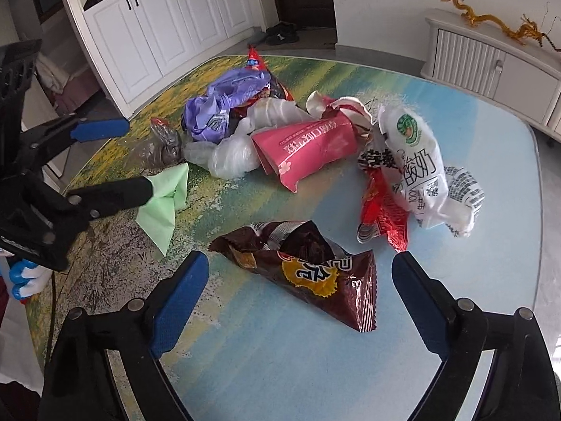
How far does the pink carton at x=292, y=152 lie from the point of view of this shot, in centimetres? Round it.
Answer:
17 cm
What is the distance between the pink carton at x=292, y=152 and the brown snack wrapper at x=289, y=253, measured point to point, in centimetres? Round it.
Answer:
7 cm
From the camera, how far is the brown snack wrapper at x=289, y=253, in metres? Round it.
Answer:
0.13 m
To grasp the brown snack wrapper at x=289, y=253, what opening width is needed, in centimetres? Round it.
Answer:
4 cm
